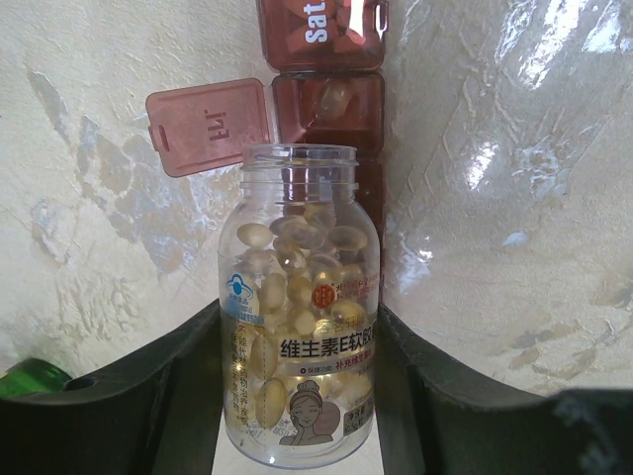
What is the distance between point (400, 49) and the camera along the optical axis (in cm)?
13.4

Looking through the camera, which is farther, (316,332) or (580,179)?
(580,179)

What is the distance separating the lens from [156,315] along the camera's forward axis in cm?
24.9

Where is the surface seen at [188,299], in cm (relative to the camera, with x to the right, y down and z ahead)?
(-8.1, 3.6, 23.3)

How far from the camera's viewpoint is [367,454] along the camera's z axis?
276 millimetres

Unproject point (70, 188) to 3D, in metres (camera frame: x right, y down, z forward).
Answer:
(-0.137, -0.028, 0.207)

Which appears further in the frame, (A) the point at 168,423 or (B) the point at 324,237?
(B) the point at 324,237

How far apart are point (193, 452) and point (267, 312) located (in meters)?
0.04

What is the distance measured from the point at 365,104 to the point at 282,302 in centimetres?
7.1

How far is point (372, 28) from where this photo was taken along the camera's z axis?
114 millimetres

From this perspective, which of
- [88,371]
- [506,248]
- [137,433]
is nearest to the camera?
[137,433]

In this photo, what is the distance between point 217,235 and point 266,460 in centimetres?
11.8

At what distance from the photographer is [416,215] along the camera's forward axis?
0.17m

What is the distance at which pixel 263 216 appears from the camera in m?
0.11

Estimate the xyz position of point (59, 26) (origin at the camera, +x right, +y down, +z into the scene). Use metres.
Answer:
(-0.110, -0.089, 0.159)

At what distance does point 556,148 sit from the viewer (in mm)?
140

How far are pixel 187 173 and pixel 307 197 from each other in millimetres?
49

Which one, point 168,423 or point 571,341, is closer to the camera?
point 168,423

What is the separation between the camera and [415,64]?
0.14 m

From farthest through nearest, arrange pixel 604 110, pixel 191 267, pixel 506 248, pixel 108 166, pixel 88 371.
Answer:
pixel 88 371
pixel 191 267
pixel 108 166
pixel 506 248
pixel 604 110

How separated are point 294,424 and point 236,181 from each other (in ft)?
0.36

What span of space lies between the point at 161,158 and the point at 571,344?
198 millimetres

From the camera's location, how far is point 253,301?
0.11 metres
